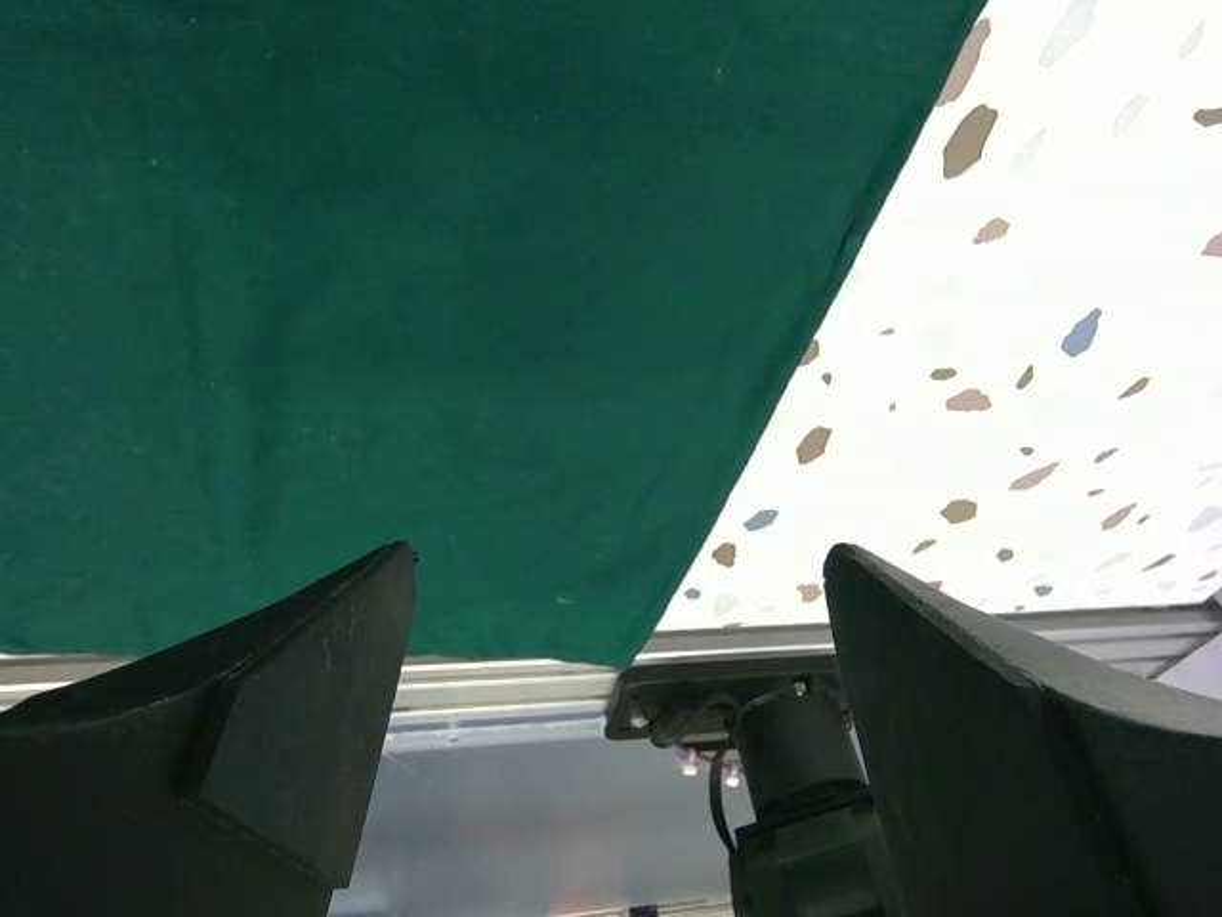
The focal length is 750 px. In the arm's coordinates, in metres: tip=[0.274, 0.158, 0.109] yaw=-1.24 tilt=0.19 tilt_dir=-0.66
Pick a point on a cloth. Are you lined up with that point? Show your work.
Cloth: pixel (464, 277)
Spot straight below the gripper: (567, 298)
Offset right in the picture ~ -0.027 m
Offset up in the picture ~ 0.009 m
Picture right, in the arm's axes = (cos(yaw), sin(yaw)) = (cos(-1.24), sin(-1.24)) = (0.325, -0.946)
Picture up, in the arm's axes = (-sin(yaw), cos(yaw)) = (0.946, 0.325)
Move = offset right * picture right + offset up * picture up = -0.027 * (0.325, -0.946) + 0.009 * (0.946, 0.325) = (0.000, 0.028) m
Target = tip + move = (0.274, 0.158) + (0.000, 0.028) = (0.274, 0.186) m
Length of the move = sqrt(0.000**2 + 0.028**2) = 0.028 m
Lined up (within 0.02 m)? 0.028 >= 0.02, so no
